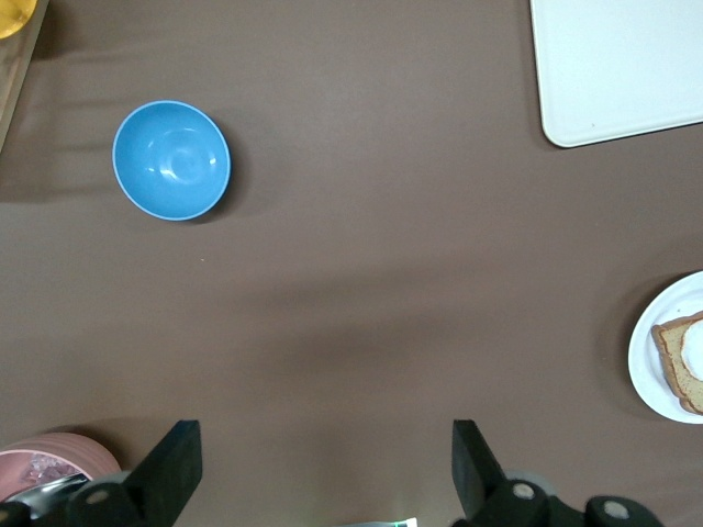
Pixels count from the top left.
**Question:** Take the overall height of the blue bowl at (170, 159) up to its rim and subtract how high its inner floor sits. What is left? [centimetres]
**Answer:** 4.1

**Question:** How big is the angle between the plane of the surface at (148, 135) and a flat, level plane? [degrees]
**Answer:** 49

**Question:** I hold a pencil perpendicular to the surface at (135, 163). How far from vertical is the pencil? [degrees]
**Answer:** 52

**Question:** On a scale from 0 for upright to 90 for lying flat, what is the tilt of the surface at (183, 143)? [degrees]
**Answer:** 77

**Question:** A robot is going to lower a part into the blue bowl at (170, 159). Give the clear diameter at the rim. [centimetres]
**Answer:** 11.7

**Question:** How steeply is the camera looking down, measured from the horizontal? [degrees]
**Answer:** 79

